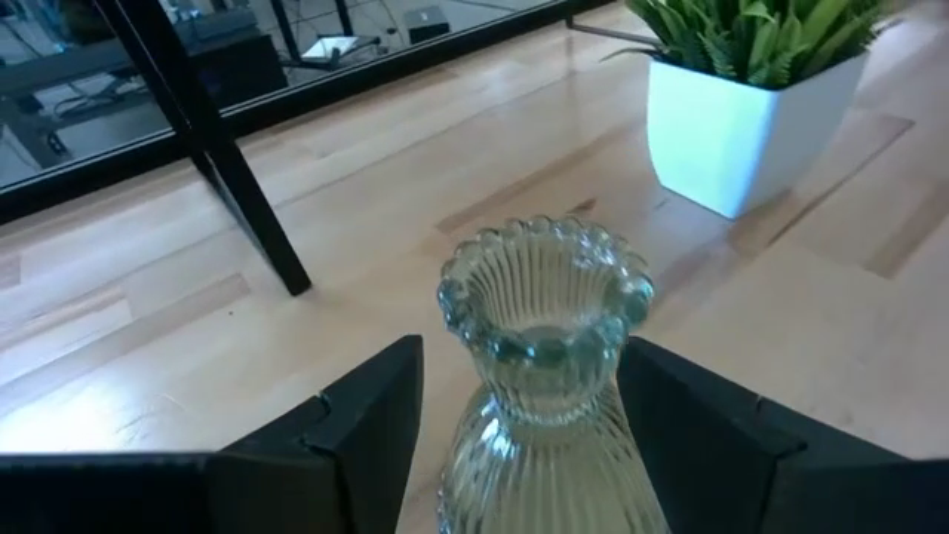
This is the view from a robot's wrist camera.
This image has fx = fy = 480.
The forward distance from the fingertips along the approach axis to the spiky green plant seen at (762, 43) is ten centimetres.
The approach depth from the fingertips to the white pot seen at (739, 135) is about eleven centimetres.
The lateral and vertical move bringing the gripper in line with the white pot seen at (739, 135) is ten centimetres to the right and four centimetres up.
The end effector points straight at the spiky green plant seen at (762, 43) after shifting ten centimetres to the right and eight centimetres up.
